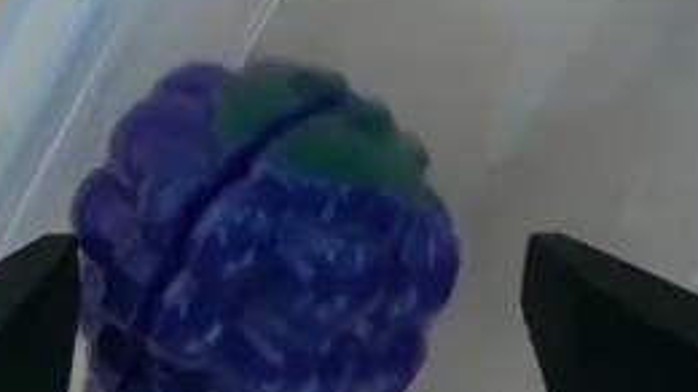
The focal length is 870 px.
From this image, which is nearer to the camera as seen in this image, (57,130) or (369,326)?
(369,326)

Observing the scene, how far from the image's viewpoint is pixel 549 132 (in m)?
0.142

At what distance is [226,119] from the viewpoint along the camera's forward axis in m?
0.108

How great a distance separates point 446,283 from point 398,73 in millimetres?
40

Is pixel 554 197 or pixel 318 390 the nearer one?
pixel 318 390

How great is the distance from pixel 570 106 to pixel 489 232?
0.077ft

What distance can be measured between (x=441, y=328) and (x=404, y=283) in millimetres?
42

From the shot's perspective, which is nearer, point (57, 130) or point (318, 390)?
point (318, 390)

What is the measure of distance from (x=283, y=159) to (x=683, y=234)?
0.074m

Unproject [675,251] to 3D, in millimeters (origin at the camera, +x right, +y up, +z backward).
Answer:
(51, -8, -147)

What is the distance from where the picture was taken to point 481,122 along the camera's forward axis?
141 millimetres

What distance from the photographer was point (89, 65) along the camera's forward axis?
136 mm

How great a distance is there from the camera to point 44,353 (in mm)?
89

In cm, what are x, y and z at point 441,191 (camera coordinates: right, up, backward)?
(1.4, 0.1, -14.3)

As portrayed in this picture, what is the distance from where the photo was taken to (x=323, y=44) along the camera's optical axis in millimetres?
137

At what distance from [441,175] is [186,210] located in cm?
5.3

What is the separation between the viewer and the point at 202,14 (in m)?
0.135

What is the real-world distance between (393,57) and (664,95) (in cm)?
4.3

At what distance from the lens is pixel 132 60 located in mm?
136

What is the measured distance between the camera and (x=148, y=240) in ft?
0.335

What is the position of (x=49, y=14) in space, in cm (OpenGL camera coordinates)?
(-4.8, 2.9, -13.4)
